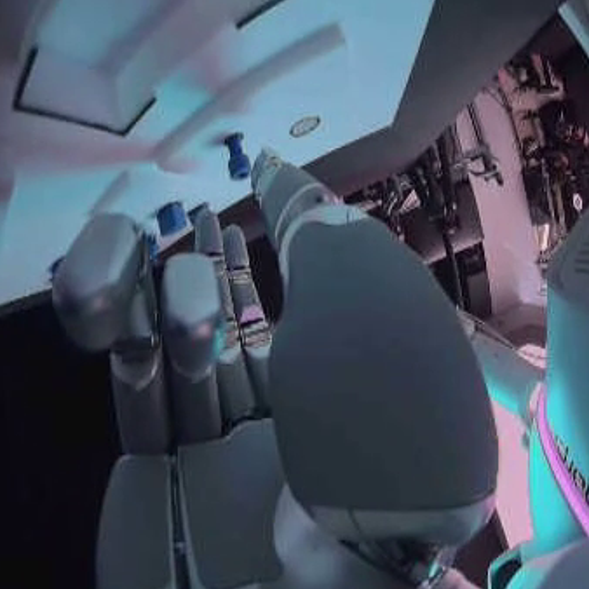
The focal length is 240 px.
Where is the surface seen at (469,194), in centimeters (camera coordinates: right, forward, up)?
(127.7, 135.6, 56.9)

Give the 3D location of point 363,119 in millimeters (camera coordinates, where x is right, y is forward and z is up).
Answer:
(61, 178, 123)

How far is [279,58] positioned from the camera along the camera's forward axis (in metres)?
0.081

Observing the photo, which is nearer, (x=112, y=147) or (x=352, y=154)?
(x=112, y=147)

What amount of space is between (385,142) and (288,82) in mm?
240

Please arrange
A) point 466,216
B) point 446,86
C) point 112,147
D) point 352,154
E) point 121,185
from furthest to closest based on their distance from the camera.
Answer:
point 466,216, point 352,154, point 446,86, point 121,185, point 112,147

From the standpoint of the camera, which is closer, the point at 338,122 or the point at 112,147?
the point at 112,147

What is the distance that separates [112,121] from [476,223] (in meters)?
1.884

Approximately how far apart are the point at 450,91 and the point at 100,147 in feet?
0.938

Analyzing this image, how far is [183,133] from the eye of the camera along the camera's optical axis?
10.0 cm

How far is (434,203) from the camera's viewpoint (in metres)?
0.540

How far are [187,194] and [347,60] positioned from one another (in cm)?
13.7

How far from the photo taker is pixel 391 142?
0.934ft

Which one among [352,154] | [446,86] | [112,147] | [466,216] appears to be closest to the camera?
[112,147]

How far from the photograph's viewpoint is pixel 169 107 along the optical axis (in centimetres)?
8.0

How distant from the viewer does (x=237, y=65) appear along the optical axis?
7.6 centimetres

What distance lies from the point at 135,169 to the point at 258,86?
0.078 metres

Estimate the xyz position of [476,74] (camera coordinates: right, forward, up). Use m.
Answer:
(0.174, 0.141, 0.165)

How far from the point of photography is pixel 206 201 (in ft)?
0.668

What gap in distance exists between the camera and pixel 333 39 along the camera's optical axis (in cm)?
7.7

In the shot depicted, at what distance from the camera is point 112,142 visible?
7.7cm

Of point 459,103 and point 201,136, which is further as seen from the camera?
point 459,103

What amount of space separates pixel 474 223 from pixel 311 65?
5.900ft
